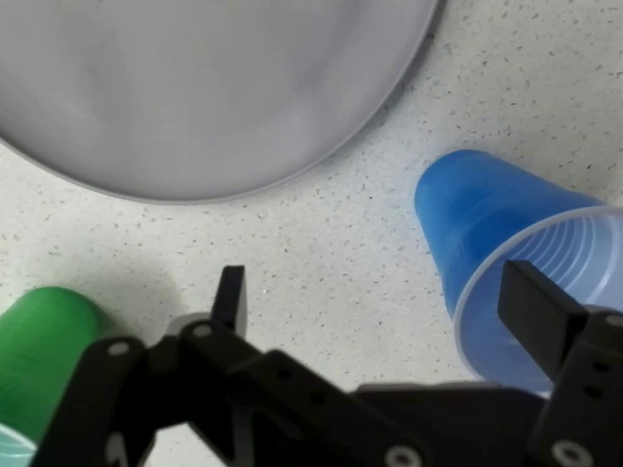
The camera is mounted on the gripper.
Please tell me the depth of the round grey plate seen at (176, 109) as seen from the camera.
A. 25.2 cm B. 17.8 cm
A
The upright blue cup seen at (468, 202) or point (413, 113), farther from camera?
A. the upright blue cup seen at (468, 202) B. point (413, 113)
B
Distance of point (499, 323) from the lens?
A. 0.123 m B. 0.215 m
B
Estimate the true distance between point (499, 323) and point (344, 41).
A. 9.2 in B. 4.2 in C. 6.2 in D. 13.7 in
C
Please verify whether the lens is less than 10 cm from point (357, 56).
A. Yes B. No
B
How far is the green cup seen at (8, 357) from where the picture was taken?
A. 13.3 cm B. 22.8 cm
B
